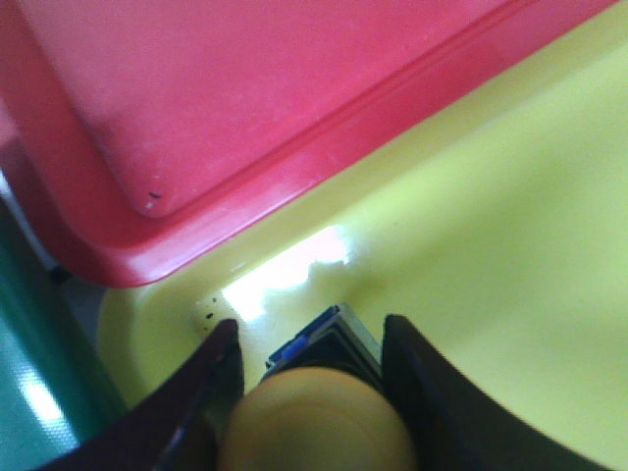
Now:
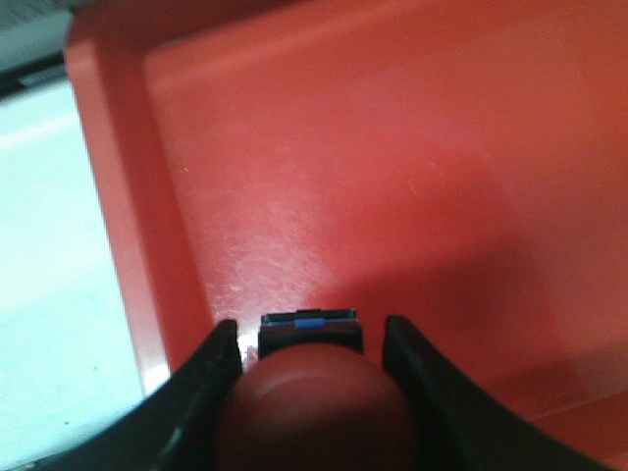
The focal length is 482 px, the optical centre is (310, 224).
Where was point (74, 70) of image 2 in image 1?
out of view
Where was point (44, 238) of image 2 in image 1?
out of view
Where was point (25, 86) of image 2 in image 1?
out of view
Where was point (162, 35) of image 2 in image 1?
out of view
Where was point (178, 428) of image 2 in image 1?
on the gripper
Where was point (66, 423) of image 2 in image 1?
out of view
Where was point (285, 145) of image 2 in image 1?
out of view
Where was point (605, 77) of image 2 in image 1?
out of view
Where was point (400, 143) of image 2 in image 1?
out of view
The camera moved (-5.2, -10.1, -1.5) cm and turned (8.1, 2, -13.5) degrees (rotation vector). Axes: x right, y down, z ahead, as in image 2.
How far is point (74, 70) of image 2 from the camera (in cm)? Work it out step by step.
In image 1: out of view, so can't triangulate
Depth ≈ 21.6 cm
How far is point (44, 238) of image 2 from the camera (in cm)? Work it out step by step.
In image 1: out of view, so can't triangulate
Depth ≈ 23.4 cm
